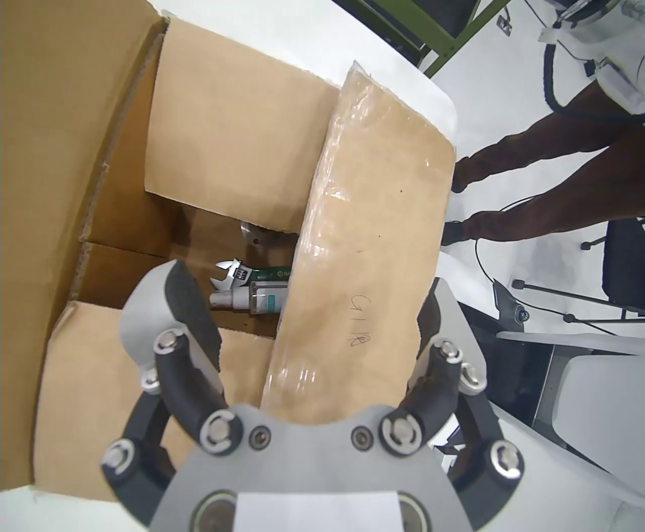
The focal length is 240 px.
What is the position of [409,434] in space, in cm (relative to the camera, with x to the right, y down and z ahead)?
(2.4, 4.1, 5.7)

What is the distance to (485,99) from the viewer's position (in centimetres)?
123.1

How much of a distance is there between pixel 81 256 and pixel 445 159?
263 millimetres

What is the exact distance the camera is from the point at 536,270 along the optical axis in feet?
4.389

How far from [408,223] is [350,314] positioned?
0.272 feet

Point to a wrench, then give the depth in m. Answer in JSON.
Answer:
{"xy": [231, 277], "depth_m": 0.294}

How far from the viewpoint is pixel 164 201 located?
0.229m

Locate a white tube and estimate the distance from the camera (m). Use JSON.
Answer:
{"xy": [251, 302], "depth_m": 0.284}

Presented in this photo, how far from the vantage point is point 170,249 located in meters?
0.280

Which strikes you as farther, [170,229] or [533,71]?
[533,71]

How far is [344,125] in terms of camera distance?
6.46 inches

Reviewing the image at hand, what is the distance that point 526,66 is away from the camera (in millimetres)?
1354

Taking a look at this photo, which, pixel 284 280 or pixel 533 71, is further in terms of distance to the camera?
pixel 533 71

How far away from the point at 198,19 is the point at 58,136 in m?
0.315

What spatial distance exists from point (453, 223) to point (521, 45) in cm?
146.5

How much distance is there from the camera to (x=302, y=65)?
1.123 ft

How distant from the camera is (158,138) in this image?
169 millimetres

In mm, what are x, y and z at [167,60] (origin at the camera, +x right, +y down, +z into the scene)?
(-95, -135, 145)

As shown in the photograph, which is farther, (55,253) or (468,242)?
(468,242)
